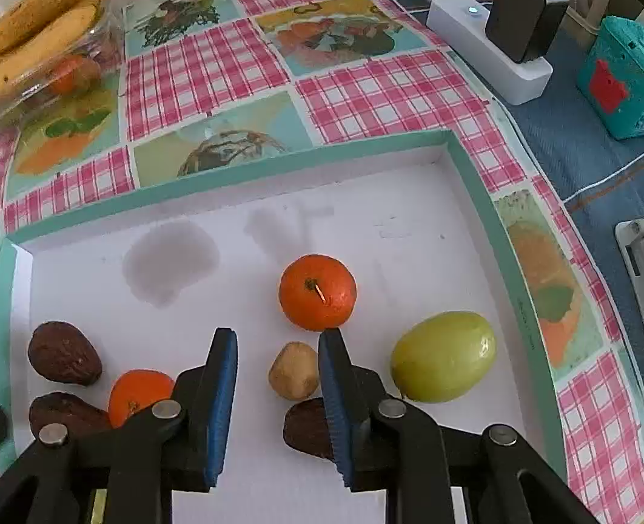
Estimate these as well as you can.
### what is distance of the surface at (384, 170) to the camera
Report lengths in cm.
approx. 21.9 cm

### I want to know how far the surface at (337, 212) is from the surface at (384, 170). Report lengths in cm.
approx. 4.0 cm

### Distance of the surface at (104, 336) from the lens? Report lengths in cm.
approx. 18.6 cm

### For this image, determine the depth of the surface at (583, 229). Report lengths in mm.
approx. 209 mm

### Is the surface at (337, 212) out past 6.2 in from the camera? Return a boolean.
true

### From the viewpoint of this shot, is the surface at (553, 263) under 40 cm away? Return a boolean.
true

